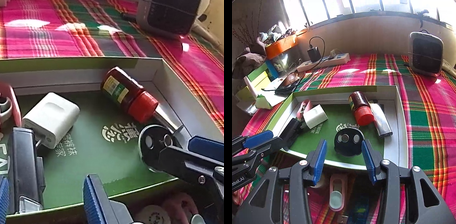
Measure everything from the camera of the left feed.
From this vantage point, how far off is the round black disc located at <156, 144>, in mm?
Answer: Approximately 211 mm.
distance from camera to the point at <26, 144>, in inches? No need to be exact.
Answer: 6 in.
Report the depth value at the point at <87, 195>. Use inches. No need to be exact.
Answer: I'd estimate 4 in.
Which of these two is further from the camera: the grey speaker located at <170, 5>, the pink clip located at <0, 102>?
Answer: The grey speaker, it's more distant.
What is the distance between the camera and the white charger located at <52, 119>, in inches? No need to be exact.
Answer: 8 in or so.
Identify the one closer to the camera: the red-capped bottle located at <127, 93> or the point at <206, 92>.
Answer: The red-capped bottle located at <127, 93>.
